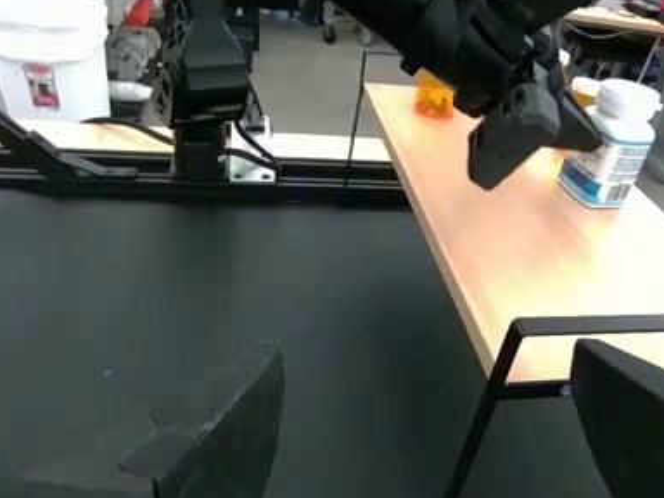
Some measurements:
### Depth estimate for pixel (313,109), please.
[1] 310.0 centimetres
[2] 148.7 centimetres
1

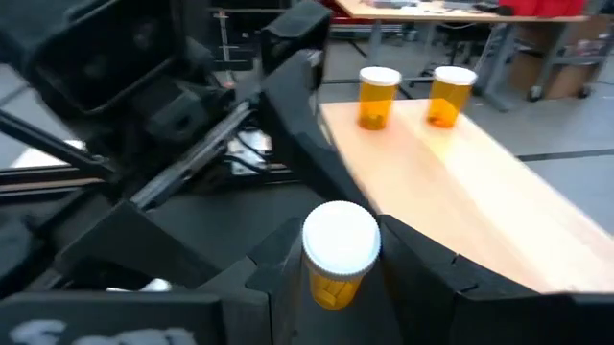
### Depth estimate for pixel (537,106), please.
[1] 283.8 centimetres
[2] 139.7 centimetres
1

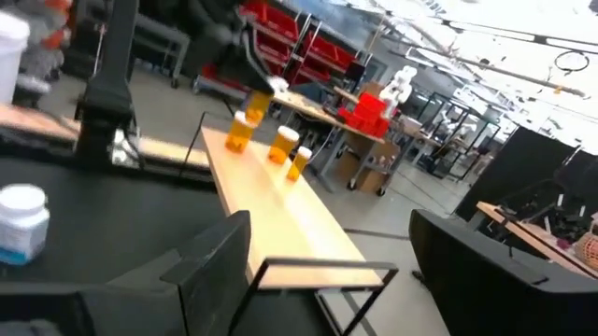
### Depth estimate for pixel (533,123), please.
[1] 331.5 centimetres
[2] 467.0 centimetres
2

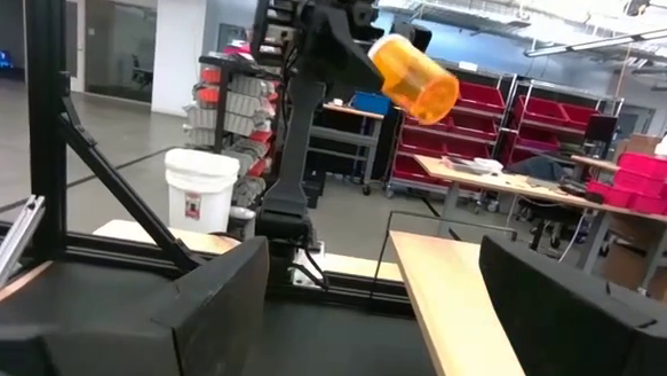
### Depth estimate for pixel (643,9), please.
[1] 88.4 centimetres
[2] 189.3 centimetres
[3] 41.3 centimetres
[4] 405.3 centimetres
4

